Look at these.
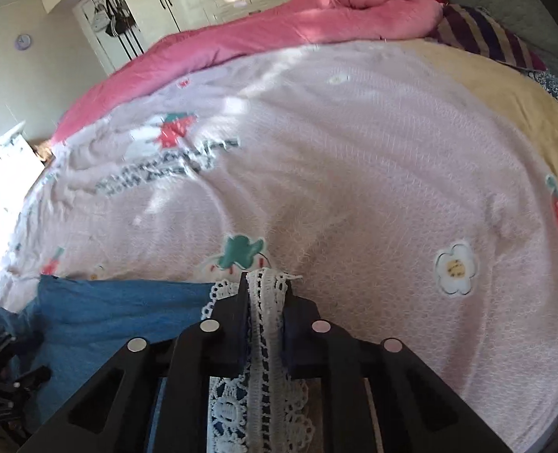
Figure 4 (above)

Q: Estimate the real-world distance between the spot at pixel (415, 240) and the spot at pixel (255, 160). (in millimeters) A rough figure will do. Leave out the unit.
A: 149
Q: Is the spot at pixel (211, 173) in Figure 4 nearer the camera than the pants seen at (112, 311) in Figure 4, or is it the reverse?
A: pants seen at (112, 311) in Figure 4
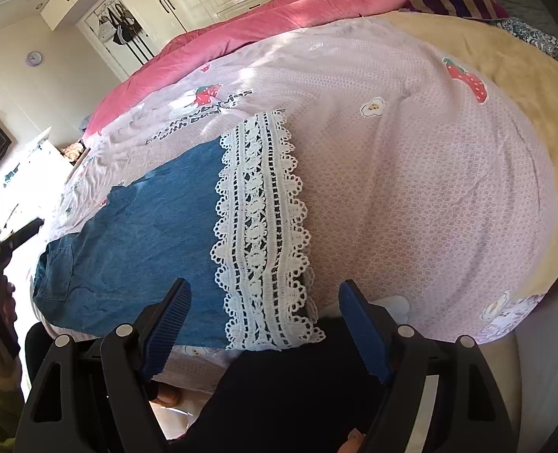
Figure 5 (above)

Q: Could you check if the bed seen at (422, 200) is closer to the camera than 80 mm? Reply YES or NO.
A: NO.
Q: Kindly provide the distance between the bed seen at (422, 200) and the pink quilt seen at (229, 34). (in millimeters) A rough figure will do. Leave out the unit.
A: 763
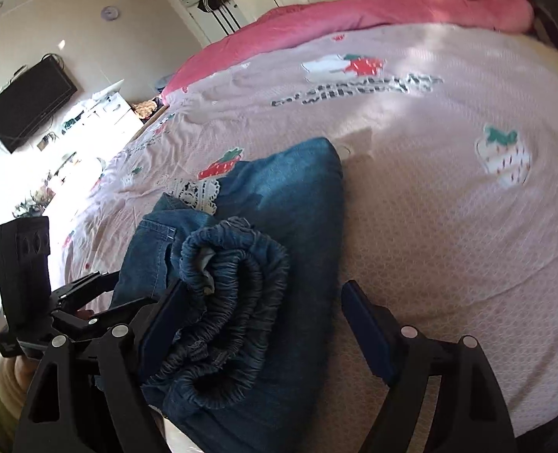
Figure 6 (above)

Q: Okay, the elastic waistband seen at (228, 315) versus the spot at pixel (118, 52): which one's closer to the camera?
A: elastic waistband seen at (228, 315)
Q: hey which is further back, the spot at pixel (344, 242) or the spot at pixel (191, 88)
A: spot at pixel (191, 88)
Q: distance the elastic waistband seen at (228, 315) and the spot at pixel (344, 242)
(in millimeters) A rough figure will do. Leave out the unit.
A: 79
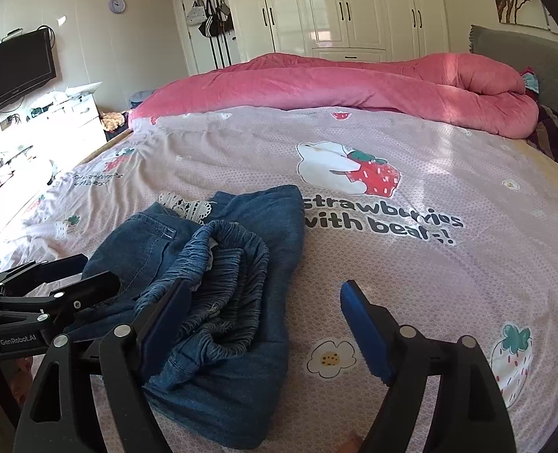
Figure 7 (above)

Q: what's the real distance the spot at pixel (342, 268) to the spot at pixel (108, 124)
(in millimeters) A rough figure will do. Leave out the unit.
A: 1889
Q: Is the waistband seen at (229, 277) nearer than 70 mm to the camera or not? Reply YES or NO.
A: NO.
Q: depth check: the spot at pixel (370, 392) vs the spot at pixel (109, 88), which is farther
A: spot at pixel (109, 88)
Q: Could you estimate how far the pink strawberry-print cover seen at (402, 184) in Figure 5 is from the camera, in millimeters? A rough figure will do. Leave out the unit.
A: 144
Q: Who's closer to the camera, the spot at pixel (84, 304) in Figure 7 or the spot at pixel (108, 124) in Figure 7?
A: spot at pixel (84, 304) in Figure 7
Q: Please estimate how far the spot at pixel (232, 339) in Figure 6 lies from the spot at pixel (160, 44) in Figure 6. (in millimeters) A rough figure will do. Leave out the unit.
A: 3225
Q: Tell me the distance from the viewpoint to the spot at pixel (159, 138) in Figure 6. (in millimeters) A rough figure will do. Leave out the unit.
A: 533
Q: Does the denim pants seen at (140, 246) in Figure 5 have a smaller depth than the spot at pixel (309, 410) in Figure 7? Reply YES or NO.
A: NO.
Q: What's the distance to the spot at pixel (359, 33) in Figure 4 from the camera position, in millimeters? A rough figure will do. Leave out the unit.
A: 448
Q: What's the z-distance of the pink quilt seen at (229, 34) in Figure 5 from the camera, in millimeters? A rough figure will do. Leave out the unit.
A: 553
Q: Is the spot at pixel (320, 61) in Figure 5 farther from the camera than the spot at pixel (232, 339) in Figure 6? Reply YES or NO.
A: YES.
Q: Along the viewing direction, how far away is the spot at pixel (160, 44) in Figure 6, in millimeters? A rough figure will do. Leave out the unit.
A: 1949
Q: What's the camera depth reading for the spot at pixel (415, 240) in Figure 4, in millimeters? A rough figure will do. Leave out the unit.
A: 123
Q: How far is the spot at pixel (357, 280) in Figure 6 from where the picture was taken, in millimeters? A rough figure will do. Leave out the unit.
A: 120
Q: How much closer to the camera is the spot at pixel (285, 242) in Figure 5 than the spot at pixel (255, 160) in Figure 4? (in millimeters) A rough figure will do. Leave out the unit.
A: 62
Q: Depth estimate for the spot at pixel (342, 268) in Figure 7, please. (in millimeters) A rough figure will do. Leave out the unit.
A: 190
